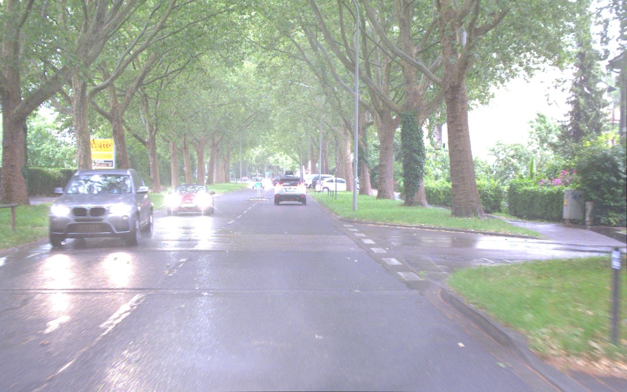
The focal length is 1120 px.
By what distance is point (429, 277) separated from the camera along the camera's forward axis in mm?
16811

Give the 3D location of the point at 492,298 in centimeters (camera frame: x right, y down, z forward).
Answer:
(196, 114, 1212)

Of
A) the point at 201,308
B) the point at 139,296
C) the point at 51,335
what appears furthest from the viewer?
the point at 139,296

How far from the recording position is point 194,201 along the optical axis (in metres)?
44.3

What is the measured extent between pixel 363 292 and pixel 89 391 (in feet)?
23.6

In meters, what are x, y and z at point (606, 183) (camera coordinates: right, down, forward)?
(9.95, -0.28, 37.69)

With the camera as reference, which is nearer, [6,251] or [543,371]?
[543,371]

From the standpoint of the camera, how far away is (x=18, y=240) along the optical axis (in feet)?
76.9

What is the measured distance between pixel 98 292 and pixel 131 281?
134 cm

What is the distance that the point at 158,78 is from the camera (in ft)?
235

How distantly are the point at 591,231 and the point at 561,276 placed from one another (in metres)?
19.6

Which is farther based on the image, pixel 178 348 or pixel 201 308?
pixel 201 308

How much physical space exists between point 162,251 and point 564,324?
12.2 meters

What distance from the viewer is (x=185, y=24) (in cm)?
6208

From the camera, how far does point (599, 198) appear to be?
38080 mm

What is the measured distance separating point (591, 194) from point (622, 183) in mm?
1426

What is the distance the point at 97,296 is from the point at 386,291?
380 cm

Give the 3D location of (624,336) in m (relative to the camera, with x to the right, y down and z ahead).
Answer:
(2.55, 1.16, 9.10)

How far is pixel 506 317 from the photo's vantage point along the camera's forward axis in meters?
10.9

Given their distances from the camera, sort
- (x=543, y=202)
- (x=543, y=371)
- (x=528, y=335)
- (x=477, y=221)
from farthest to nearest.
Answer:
(x=543, y=202) → (x=477, y=221) → (x=528, y=335) → (x=543, y=371)

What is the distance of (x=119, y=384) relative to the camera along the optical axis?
805cm

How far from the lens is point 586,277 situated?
15621 millimetres

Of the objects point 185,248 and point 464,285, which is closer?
point 464,285
